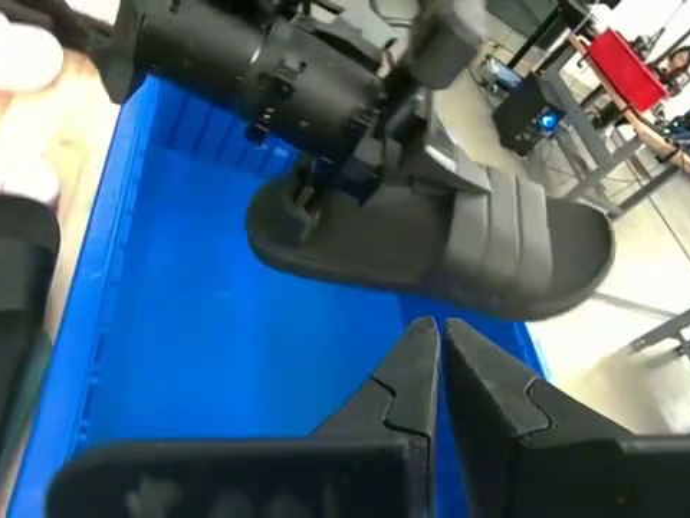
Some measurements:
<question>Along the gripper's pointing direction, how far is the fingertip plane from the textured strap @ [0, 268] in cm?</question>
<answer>24.1 cm forward.</answer>
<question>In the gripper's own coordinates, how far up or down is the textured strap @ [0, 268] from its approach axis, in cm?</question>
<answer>Move the gripper 8.2 cm down.</answer>
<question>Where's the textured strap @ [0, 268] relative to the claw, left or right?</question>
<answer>My answer: left.</answer>
